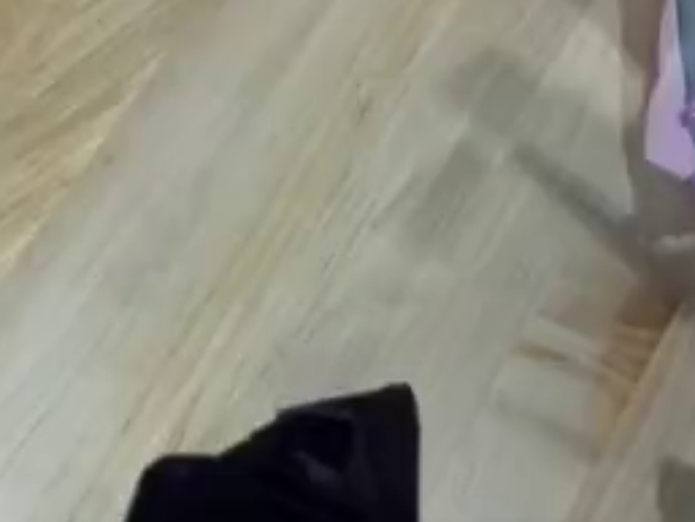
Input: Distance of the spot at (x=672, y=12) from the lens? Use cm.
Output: About 38.2 cm.
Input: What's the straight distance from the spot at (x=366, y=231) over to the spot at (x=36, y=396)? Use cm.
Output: About 13.8 cm.
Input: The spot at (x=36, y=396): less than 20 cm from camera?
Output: No.
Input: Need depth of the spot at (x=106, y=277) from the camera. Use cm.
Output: About 38.5 cm.
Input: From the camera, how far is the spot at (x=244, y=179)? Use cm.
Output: About 39.5 cm.
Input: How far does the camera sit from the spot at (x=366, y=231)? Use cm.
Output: About 38.4 cm.
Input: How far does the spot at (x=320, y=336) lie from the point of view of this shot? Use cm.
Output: About 37.0 cm.
